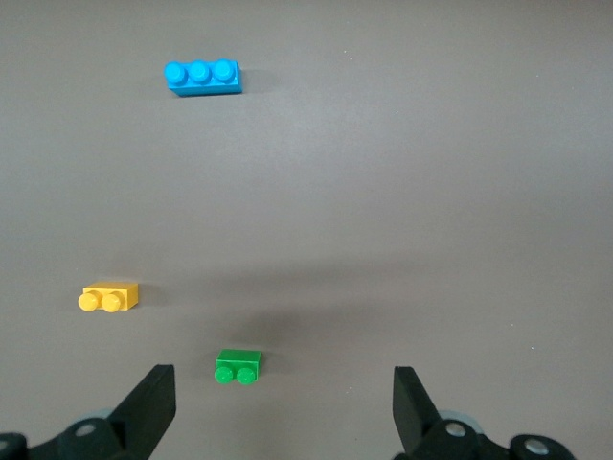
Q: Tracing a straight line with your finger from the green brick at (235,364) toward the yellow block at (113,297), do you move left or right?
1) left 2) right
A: 1)
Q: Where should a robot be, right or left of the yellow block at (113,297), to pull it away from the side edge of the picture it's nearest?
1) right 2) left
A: 1)
